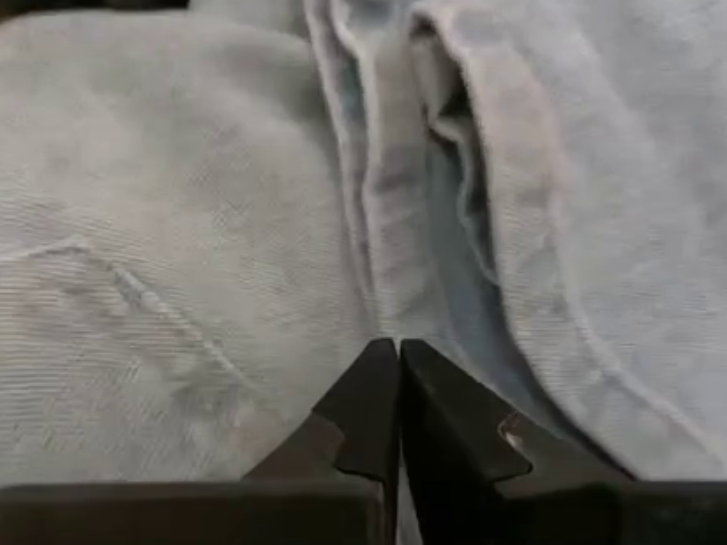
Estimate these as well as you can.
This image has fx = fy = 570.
Depth estimate for pixel 108,291, please. Measure in inches. Tell me briefly. Around 5.0in.
Depth estimate for pixel 567,447, please. Measure in inches. Tell me briefly. Around 2.6in.
Depth estimate for pixel 466,447, please. Measure in inches. Tell me briefly. Around 2.6in.
Depth estimate for pixel 440,233, please. Measure in inches. Tell me briefly. Around 5.8in.
Depth estimate for pixel 574,395, please. Measure in inches. Tell me briefly. Around 5.5in.
Depth estimate for pixel 581,131, please. Measure in inches. Tell me briefly. Around 6.3in.
How far is pixel 73,369 from me, looking through this camera in inches? Tell me briefly. Roughly 4.9in.
